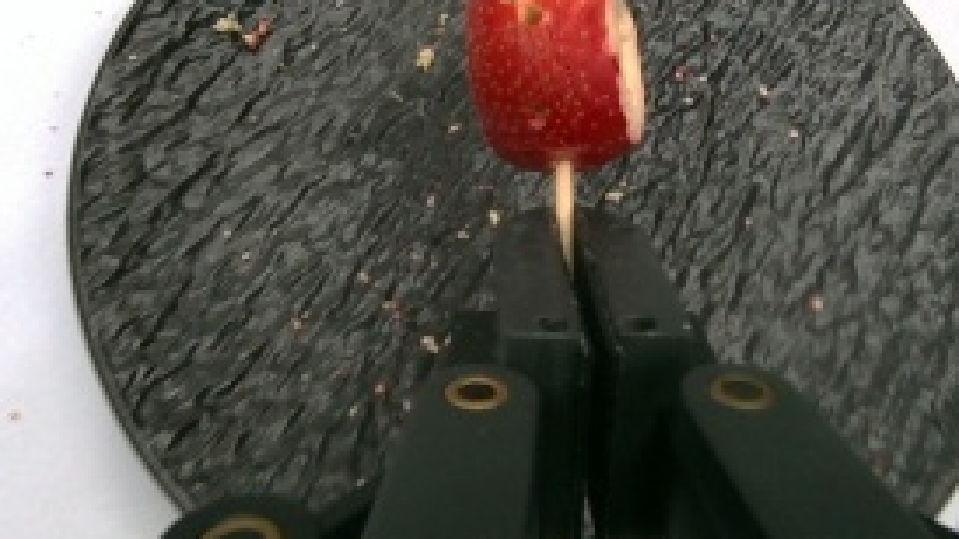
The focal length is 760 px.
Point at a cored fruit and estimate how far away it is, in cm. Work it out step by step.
Position in the image: (551, 26)
Opposite edges: (469, 68), (636, 47)
Apparent span = sqrt((636 - 469)**2 + (68 - 47)**2) = 168 px
Actual span ~ 2.1 cm
Distance = focal length * actual span / apparent span = 760 * 2.1 / 168 = 9.5 cm
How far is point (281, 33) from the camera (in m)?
0.185
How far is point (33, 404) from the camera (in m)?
0.160
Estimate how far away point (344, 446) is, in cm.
14.9
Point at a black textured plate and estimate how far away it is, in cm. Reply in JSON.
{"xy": [299, 190], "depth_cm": 17.2}
